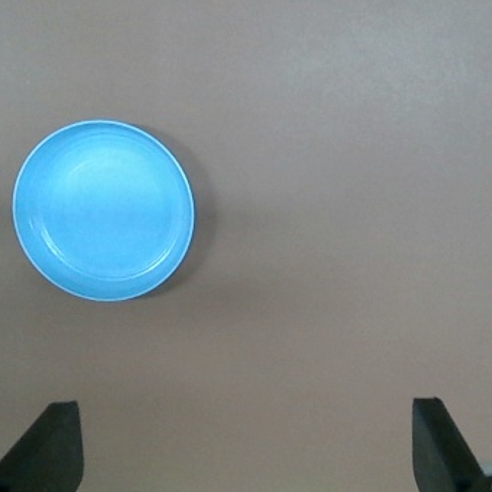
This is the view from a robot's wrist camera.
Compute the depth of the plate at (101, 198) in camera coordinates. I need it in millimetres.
About 618 mm
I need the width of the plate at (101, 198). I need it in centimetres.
About 19.4 cm
